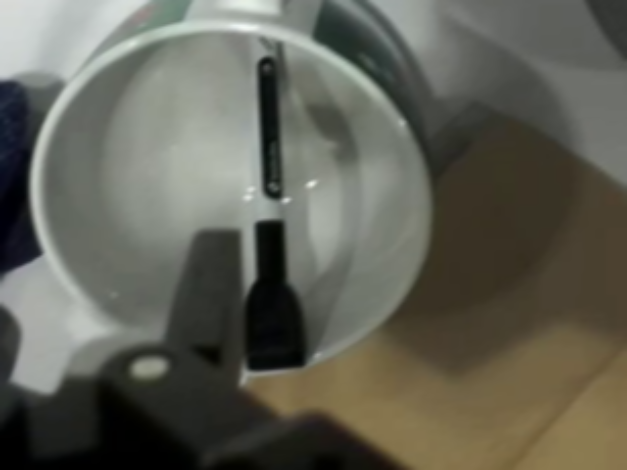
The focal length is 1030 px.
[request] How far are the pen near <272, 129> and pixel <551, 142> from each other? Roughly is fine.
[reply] 0.11 meters
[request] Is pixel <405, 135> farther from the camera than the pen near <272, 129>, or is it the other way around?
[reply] the pen near <272, 129>
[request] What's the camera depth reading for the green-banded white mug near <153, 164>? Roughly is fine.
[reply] 0.37 meters
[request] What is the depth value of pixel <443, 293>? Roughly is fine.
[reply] 0.42 meters
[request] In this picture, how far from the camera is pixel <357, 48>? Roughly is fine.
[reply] 0.30 meters
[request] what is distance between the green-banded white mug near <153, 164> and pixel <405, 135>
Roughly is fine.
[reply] 0.11 meters
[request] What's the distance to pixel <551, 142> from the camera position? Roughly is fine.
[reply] 0.38 meters
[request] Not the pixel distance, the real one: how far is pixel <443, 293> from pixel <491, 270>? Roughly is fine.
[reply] 0.02 meters
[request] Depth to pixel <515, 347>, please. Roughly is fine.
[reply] 0.43 meters
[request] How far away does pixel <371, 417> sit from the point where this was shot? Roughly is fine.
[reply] 0.46 meters
